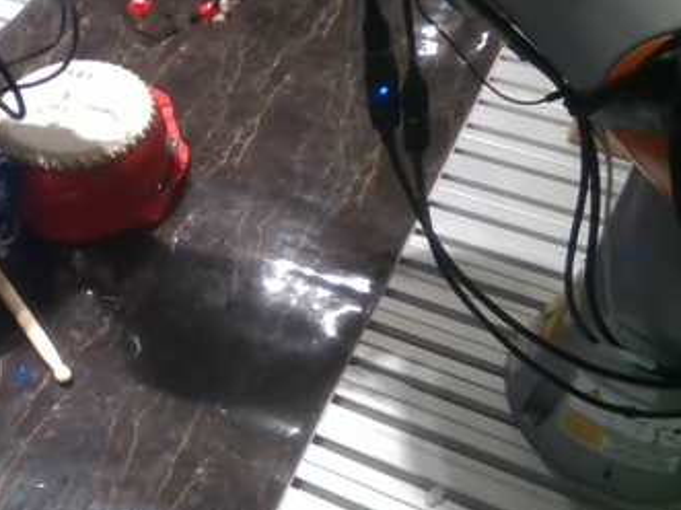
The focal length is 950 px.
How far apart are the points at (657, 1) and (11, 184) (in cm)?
61.5
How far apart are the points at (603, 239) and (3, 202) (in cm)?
54.9
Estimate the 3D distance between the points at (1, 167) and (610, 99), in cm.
58.1
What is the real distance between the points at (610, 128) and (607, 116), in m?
0.008
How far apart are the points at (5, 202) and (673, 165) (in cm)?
62.0
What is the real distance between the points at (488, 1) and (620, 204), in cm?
23.1
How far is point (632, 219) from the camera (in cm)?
68.0
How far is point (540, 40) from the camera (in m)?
0.531
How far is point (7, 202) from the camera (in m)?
0.929
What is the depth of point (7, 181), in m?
0.916
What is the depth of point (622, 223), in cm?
68.5
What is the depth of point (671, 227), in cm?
53.4
